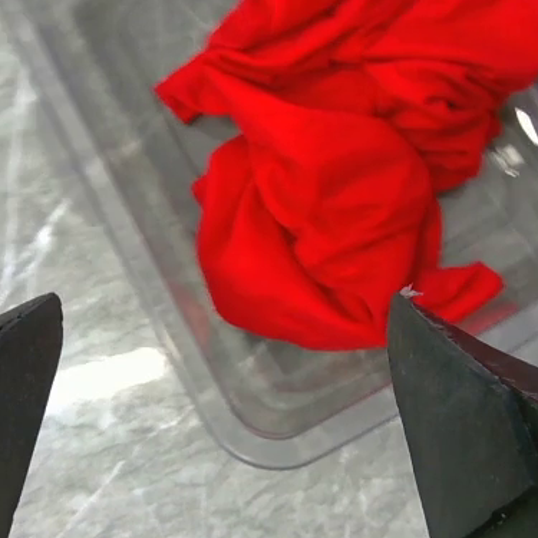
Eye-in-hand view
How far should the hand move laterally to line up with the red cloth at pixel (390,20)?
Should be 9.5 centimeters to the right.
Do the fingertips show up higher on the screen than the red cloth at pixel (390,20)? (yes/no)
No.
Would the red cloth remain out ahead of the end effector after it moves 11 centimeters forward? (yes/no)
yes
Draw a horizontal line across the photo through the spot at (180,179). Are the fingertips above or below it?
The fingertips appear below the spot at (180,179) in the photo.
